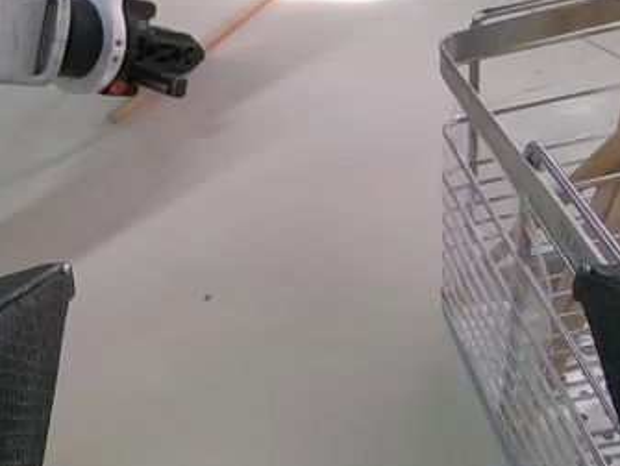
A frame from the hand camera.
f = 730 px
<question>distance camera the point at (45, 411)
Answer in centimeters.</question>
<answer>8.5</answer>
<question>The point at (21, 209) is how far from the camera? Answer in centimeters.</question>
<answer>42.8</answer>
<question>Can you tell how far the point at (237, 306) is from the camera? Answer in centimeters.</question>
<answer>35.6</answer>
